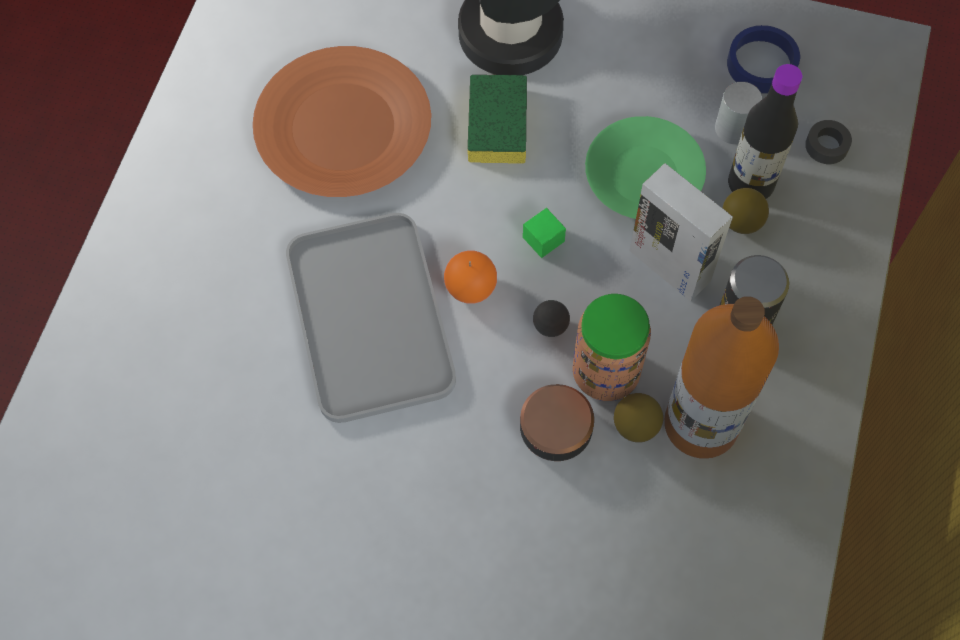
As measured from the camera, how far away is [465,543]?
57.78 inches

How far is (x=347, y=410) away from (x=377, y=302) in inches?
5.65

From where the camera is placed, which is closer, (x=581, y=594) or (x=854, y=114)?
(x=581, y=594)

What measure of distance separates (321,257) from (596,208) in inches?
13.78

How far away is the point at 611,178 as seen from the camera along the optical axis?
165.7 centimetres

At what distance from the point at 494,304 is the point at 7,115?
163.9 cm

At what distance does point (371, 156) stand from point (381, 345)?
26.5 cm

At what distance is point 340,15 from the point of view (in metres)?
1.773

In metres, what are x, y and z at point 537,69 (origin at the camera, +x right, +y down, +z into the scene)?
(0.076, -0.331, 1.726)

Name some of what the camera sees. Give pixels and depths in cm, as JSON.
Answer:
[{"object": "bottle", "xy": [767, 135], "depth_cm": 151.4}, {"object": "tray", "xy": [369, 318], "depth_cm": 158.1}]

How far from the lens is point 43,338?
1578 mm

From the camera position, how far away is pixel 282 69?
1.713 m

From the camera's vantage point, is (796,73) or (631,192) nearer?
(796,73)

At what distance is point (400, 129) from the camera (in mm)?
1688

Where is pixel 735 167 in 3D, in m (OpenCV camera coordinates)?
(0.316, -0.188, 1.611)

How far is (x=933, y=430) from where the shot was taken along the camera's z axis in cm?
170.3

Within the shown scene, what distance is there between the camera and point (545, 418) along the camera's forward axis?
1491 mm
